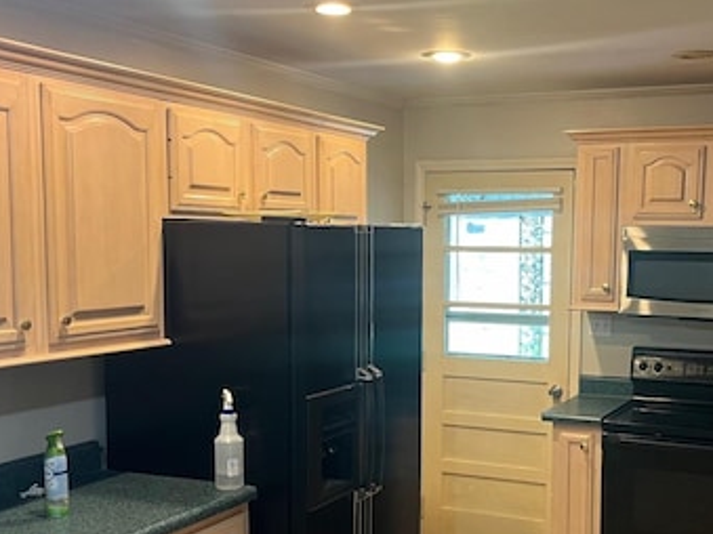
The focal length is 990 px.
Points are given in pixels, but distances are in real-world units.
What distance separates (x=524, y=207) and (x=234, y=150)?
2.19 m

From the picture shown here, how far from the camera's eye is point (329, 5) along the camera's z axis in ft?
10.6

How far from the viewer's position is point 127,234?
2.98 meters

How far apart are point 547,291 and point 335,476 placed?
223 centimetres

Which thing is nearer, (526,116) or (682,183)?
(682,183)

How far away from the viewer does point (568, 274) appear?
5028 millimetres

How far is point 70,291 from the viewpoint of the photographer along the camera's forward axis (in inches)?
110

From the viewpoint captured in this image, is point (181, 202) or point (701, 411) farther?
point (701, 411)

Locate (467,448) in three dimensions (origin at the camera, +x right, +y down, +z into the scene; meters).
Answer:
(0.61, 1.00, 5.36)

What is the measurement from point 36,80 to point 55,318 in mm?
624

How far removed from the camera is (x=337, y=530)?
126 inches

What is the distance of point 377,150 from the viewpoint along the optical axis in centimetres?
521

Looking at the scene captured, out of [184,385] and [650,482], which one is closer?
[184,385]

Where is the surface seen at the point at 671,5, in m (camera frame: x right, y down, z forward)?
(0.99, -0.82, 3.07)

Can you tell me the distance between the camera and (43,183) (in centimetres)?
271

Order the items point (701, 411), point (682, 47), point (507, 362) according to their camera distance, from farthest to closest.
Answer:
point (507, 362), point (701, 411), point (682, 47)

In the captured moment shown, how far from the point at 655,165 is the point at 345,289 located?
1.88m

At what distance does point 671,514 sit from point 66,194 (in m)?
2.76

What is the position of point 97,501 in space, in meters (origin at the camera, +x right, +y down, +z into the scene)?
(-0.76, 0.69, 2.95)

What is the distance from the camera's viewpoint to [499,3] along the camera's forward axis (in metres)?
3.13

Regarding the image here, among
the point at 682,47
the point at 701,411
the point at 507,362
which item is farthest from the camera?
the point at 507,362

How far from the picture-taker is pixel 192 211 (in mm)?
3231

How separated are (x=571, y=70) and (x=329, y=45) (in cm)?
115
